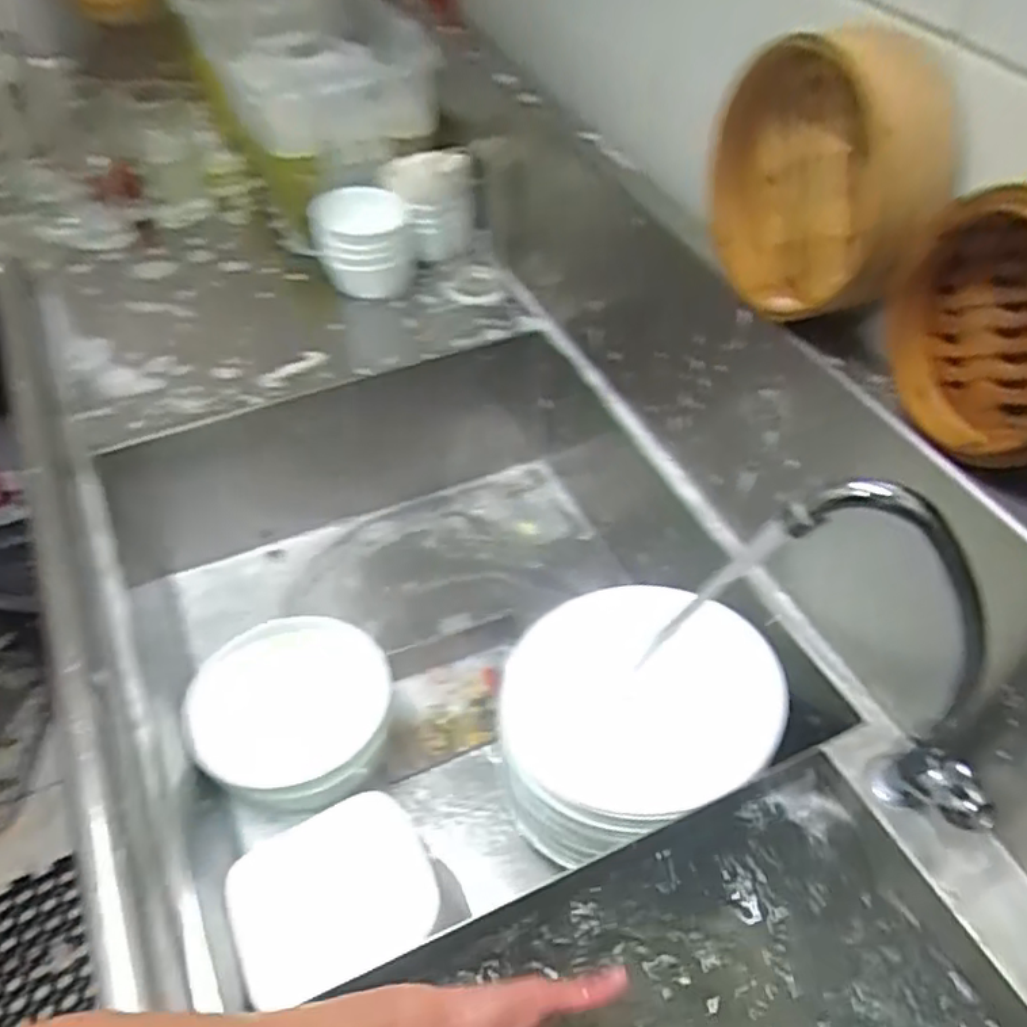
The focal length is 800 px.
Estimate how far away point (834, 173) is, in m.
0.500
